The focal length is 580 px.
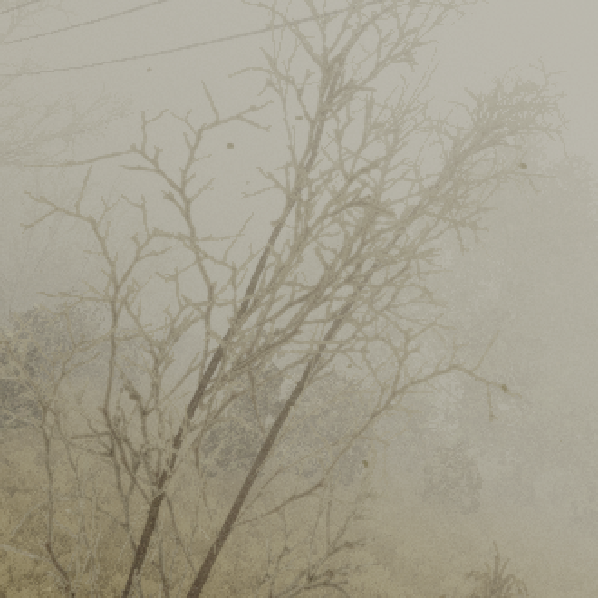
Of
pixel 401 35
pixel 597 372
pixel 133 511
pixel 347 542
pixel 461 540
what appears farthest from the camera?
pixel 597 372

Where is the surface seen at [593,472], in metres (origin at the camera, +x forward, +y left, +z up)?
(25.96, -13.18, -7.48)

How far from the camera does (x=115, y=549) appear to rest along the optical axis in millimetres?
10477

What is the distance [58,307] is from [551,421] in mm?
22650

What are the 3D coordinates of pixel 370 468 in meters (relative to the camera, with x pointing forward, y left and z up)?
(7.98, -1.00, -2.14)

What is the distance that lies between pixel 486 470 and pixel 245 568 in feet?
91.9

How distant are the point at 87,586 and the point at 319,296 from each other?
5.59 m

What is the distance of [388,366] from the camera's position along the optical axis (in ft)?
104

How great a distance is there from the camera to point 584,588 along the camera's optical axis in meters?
16.6

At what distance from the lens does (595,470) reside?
26.3 m

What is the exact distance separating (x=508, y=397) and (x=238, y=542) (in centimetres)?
1479

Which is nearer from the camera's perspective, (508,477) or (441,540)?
(441,540)

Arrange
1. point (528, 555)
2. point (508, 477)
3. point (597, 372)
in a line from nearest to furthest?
point (528, 555)
point (508, 477)
point (597, 372)

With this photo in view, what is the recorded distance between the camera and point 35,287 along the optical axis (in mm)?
33723

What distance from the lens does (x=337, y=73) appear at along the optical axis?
8.92 meters

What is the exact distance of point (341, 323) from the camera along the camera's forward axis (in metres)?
8.89

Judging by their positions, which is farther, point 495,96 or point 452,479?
point 452,479

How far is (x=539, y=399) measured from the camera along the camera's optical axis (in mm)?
26296

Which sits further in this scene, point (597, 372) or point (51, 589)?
point (597, 372)

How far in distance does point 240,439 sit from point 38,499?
5433 millimetres

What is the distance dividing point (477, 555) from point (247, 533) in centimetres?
771

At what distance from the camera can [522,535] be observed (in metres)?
21.0
